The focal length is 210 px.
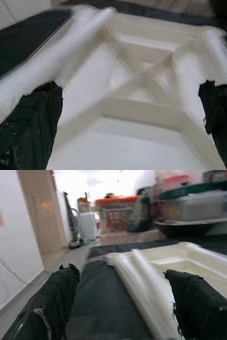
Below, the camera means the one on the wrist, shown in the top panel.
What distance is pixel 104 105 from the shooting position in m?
0.239

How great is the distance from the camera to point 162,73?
319 millimetres

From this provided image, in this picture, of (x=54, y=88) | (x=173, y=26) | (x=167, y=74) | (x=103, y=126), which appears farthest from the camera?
(x=173, y=26)

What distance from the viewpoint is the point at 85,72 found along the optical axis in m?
0.300

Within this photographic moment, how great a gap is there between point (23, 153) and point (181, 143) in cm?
18.4

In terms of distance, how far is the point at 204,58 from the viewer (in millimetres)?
373

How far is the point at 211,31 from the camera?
0.419 metres

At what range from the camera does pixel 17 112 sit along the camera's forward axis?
7.4 centimetres

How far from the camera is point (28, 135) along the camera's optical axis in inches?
2.69

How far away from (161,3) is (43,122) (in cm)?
97.3

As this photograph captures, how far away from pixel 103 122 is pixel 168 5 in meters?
0.855

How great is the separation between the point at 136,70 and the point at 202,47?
16.9 cm

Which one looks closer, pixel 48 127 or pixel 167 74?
pixel 48 127

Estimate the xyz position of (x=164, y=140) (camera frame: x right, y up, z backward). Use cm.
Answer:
(5.1, -5.6, -21.9)

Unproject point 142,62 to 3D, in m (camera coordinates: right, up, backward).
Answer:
(0.046, 0.036, -0.338)

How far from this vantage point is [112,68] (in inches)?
12.53

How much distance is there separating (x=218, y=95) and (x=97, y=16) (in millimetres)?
328

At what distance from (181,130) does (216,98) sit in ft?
0.470

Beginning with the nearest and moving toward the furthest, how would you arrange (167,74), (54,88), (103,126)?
1. (54,88)
2. (103,126)
3. (167,74)

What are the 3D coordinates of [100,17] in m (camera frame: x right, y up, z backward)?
(-0.024, 0.124, -0.384)

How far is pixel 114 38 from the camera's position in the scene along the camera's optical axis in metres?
0.359

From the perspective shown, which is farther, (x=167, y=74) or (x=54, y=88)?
(x=167, y=74)

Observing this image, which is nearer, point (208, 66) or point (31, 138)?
point (31, 138)
